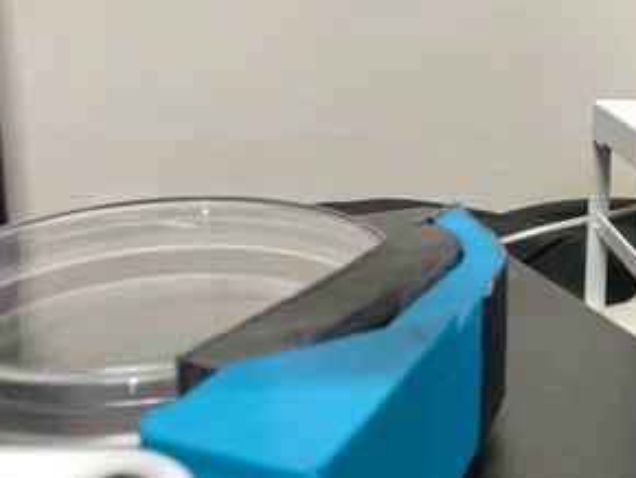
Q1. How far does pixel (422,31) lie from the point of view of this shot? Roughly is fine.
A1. 90 cm

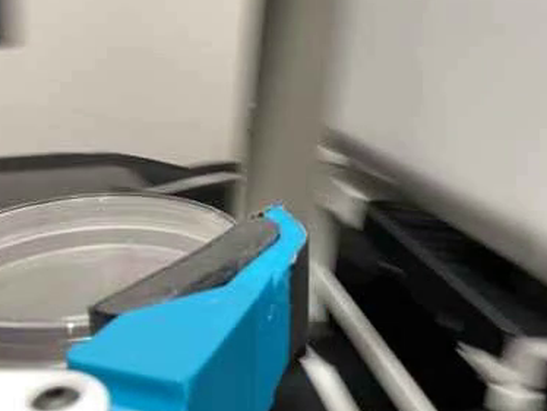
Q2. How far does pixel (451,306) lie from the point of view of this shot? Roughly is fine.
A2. 33 cm

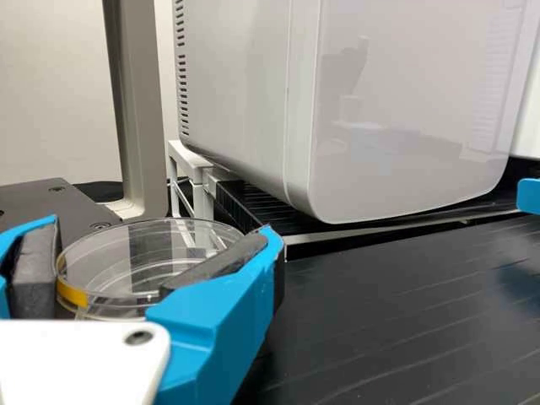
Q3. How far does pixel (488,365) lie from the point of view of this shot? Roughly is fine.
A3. 16 cm

